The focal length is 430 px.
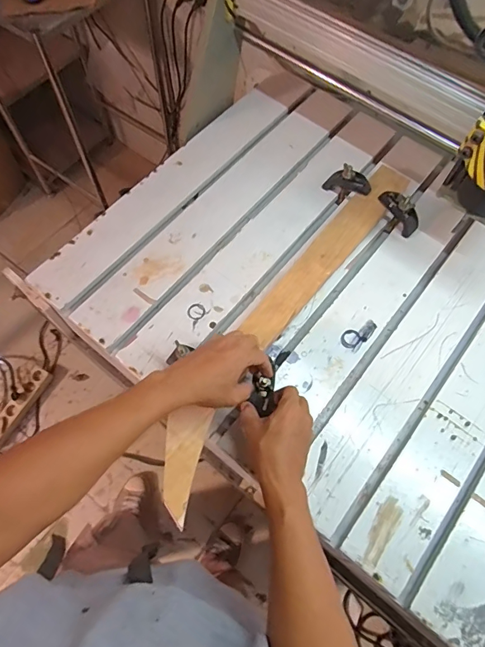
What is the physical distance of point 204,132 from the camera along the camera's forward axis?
0.836 m

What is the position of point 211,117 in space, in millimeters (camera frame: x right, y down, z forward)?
(-62, -415, 858)

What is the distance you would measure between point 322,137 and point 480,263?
378mm

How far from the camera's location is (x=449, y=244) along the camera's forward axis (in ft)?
2.440

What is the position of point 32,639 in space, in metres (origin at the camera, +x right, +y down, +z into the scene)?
(-0.138, 0.207, 0.279)

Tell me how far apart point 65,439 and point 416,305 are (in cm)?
55.6

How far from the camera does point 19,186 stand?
5.518 feet

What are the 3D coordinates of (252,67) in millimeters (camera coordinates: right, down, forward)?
(24, -597, 996)

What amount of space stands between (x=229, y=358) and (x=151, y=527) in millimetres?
962

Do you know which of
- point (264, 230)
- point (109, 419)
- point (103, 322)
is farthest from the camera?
point (264, 230)

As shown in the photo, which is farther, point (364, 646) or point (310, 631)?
point (364, 646)

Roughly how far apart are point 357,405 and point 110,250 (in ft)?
1.551

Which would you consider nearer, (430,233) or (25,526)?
(25,526)

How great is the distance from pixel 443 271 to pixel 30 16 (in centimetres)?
109.7

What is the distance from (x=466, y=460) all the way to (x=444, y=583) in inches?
6.27

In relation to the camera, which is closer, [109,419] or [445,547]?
[109,419]

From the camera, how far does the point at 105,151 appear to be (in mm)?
1851

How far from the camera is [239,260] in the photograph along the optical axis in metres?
0.721

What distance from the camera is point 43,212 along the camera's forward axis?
1.675 m

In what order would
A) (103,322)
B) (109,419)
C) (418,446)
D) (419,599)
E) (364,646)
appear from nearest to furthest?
(109,419) < (419,599) < (418,446) < (103,322) < (364,646)

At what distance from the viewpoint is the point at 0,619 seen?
288mm

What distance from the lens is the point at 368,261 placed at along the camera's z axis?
0.728 meters

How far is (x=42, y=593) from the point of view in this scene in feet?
1.193
